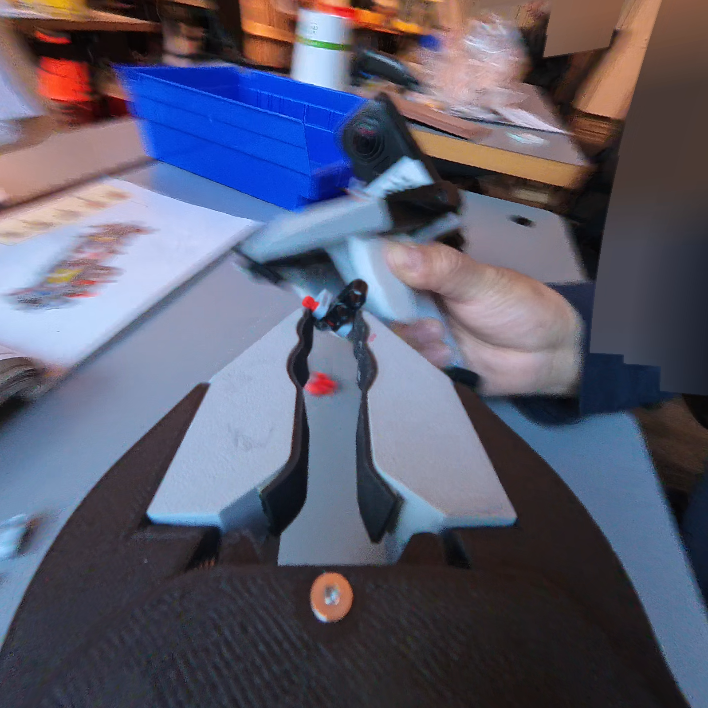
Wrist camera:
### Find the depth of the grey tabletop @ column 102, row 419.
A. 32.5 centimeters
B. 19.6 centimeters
B. 19.6 centimeters

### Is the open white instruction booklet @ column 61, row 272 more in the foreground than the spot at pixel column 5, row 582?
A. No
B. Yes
A. No

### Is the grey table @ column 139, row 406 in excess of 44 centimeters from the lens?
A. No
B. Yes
A. No

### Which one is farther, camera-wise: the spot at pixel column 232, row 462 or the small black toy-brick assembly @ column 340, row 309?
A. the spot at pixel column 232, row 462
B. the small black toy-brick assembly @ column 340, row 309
B. the small black toy-brick assembly @ column 340, row 309

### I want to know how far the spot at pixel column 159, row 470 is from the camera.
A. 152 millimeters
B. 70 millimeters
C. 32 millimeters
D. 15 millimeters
B. 70 millimeters

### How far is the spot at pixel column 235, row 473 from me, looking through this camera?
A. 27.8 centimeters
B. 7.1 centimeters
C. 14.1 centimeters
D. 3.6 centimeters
B. 7.1 centimeters

